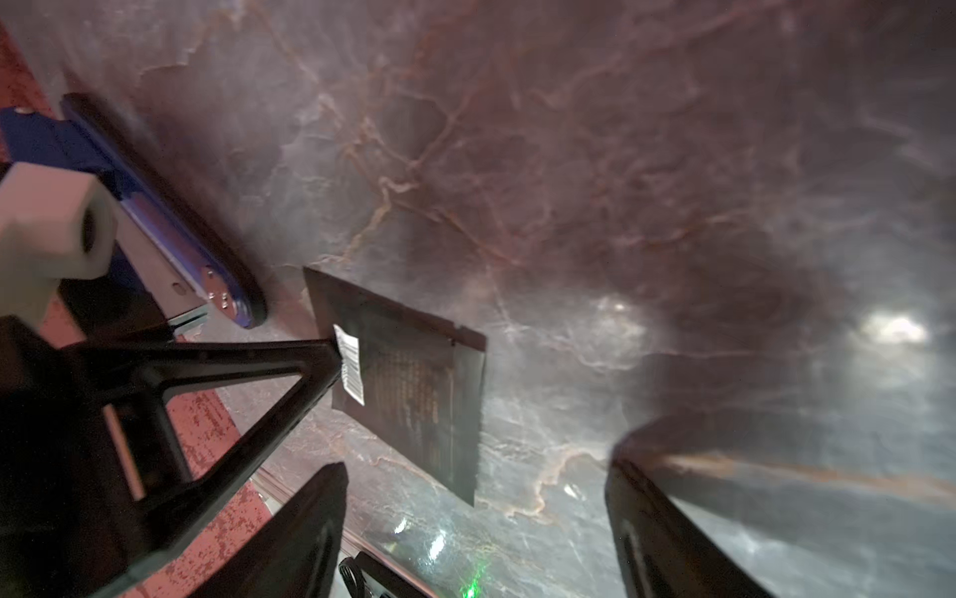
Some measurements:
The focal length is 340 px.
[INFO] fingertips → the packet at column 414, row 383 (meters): 0.052
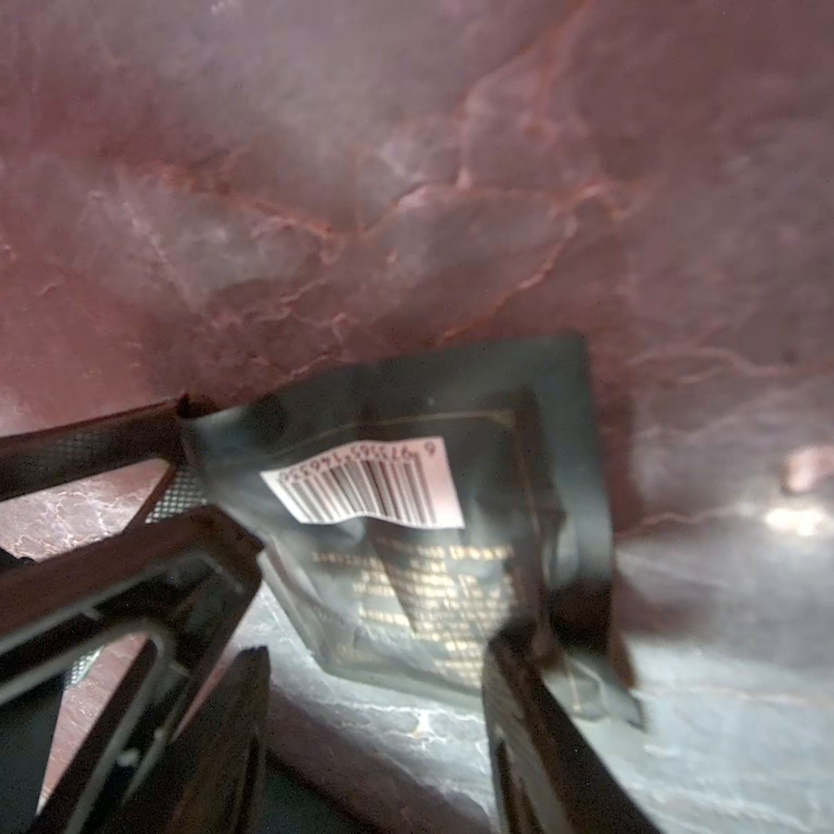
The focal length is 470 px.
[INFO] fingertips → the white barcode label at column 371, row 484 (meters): 0.037
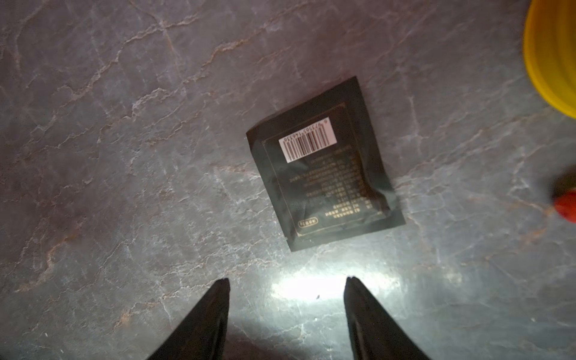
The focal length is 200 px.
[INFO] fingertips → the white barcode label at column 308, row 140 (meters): 0.086
